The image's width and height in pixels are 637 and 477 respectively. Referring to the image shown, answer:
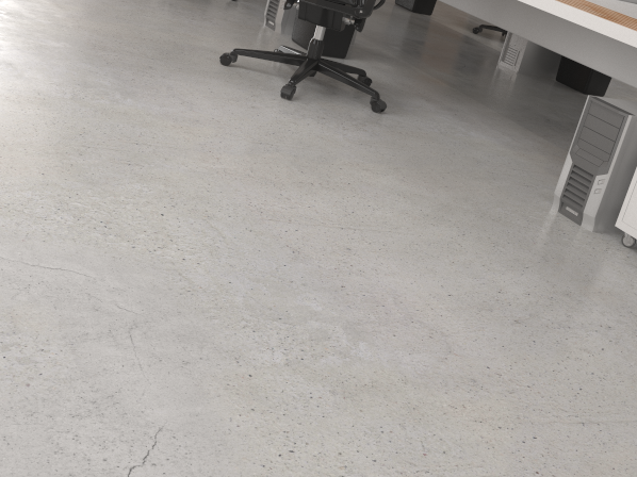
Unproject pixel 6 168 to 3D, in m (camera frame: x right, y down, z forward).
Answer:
(-0.84, -0.19, 2.60)

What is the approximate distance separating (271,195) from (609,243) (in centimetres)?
127

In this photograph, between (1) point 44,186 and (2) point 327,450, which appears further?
(1) point 44,186

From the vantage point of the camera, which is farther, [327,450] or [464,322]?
[464,322]

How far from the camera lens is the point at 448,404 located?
2.05m

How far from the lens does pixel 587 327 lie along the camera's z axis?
103 inches

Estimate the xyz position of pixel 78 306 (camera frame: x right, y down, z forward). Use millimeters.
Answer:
(-504, 139, 2038)

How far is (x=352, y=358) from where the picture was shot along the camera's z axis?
2.13 m

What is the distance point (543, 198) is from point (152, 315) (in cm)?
203

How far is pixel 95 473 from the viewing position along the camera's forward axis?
1579 millimetres

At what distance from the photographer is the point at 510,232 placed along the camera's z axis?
3.18 metres

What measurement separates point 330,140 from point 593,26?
3.56ft

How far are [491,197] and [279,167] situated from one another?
0.84m

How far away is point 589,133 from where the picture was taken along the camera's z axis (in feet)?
11.2

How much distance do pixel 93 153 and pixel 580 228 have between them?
1738mm

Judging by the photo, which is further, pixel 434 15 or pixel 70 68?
pixel 434 15

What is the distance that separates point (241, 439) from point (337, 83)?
303 cm

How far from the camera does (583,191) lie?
11.2 feet

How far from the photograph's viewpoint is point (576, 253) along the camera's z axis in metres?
3.15

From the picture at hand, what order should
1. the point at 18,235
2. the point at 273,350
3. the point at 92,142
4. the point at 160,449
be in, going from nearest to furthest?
the point at 160,449
the point at 273,350
the point at 18,235
the point at 92,142

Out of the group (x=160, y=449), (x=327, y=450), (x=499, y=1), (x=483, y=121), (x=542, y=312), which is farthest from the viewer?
(x=499, y=1)

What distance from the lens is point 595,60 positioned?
4530mm

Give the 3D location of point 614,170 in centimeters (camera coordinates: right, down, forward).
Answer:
(106, -24, 332)
